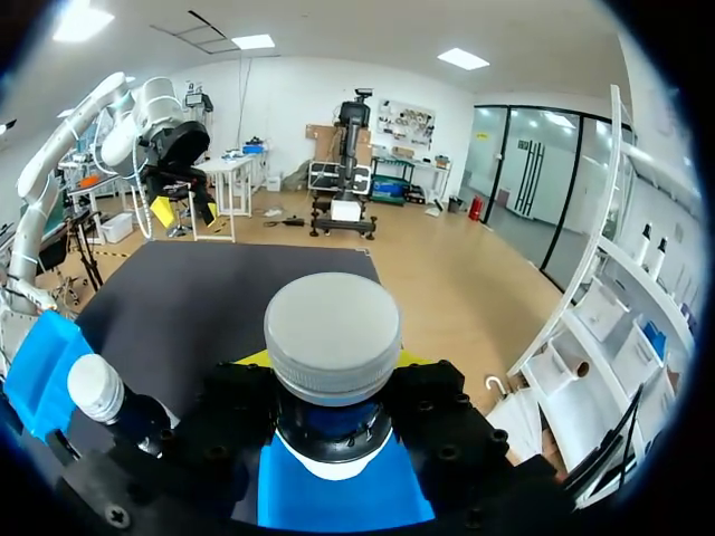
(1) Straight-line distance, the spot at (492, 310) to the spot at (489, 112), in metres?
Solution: 3.749
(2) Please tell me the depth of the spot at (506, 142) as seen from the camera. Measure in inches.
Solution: 113.3
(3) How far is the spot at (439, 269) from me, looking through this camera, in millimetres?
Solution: 2133
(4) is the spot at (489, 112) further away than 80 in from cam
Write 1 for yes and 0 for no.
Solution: 1
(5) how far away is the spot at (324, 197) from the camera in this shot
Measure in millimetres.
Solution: 3201
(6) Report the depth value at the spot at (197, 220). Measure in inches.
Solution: 94.3
